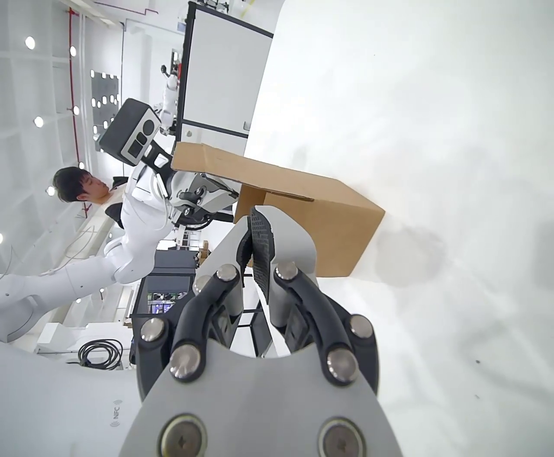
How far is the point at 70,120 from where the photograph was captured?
4914 mm

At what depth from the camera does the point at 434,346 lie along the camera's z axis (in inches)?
5.18

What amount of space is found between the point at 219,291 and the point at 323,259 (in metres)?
0.134

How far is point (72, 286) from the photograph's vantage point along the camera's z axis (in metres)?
0.456

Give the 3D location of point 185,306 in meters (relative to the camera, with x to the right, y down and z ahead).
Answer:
(-0.028, 0.029, 0.072)

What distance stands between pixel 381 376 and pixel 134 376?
16.45 inches

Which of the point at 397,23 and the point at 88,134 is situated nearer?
the point at 397,23

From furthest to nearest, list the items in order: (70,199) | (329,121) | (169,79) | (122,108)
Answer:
(169,79) → (70,199) → (329,121) → (122,108)

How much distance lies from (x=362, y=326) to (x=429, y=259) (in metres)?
0.112

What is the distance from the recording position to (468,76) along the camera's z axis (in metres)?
0.122

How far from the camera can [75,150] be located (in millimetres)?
5212

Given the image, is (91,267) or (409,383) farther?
(91,267)

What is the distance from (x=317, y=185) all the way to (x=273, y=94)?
391 millimetres

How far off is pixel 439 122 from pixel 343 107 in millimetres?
126

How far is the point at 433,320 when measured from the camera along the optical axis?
13.4 centimetres

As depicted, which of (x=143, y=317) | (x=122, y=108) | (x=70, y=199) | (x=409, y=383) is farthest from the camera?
(x=143, y=317)

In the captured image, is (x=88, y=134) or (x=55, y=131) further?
(x=88, y=134)

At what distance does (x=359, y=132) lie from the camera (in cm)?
21.5

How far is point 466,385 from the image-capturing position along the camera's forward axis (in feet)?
0.362

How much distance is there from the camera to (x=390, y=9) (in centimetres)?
18.1

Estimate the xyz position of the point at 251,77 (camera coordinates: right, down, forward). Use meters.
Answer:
(-0.053, -0.521, 0.729)

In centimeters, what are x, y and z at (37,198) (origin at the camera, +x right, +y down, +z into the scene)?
(-479.1, -50.8, 411.4)

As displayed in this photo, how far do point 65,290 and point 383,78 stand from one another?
686 millimetres
